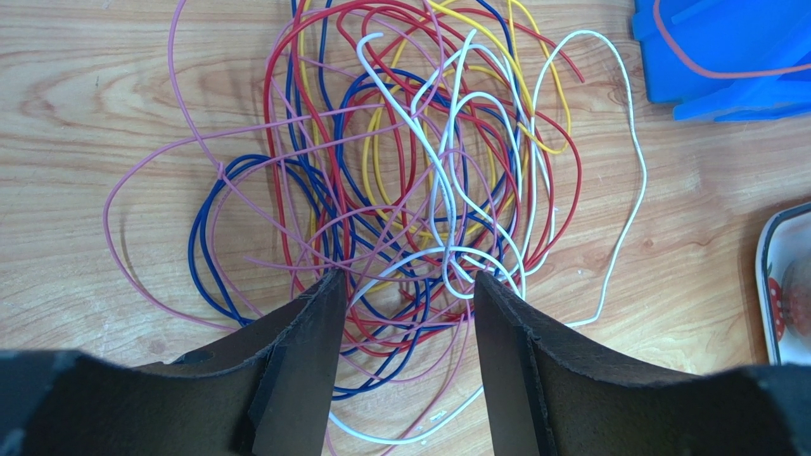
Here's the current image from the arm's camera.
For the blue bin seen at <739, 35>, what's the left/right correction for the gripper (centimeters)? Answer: Right: 17.3 cm
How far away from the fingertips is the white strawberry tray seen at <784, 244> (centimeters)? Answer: 34.1 cm
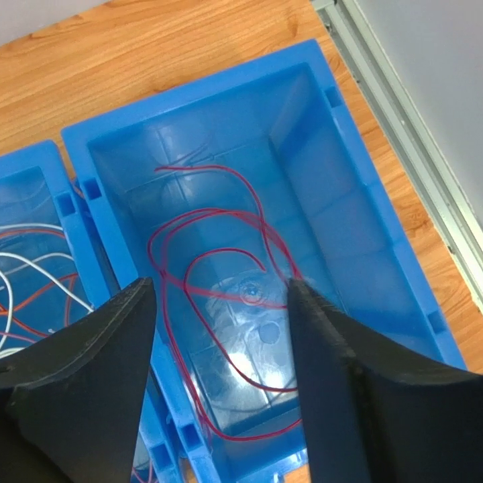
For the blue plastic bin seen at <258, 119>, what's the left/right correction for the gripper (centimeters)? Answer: Right: 2.6 cm
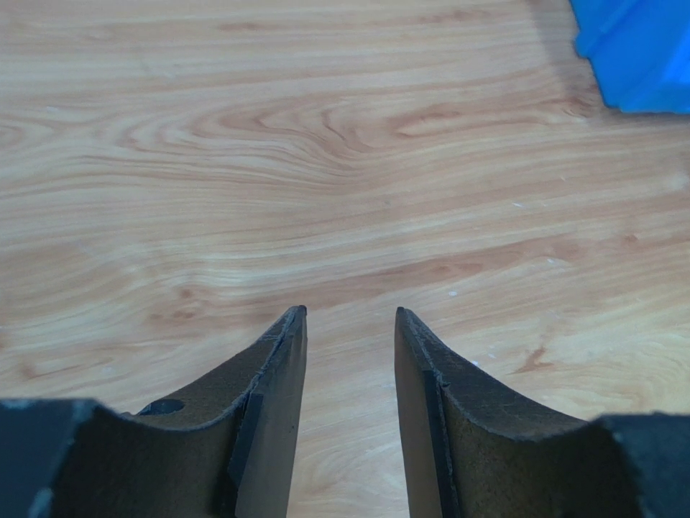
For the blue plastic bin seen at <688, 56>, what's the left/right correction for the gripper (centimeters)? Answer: Right: 19.0 cm
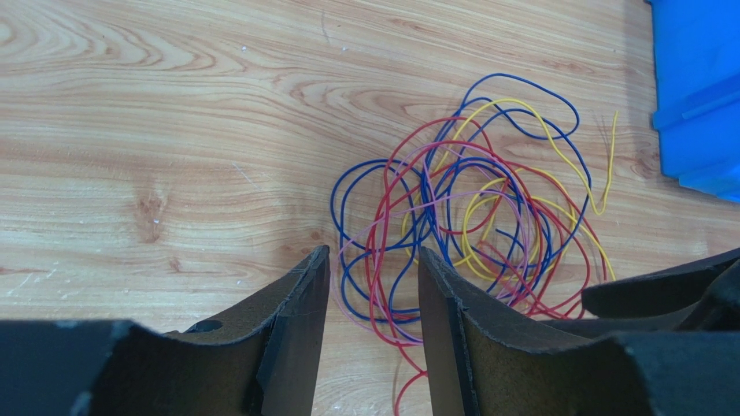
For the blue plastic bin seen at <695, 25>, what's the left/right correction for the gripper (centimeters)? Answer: Right: 27.3 cm
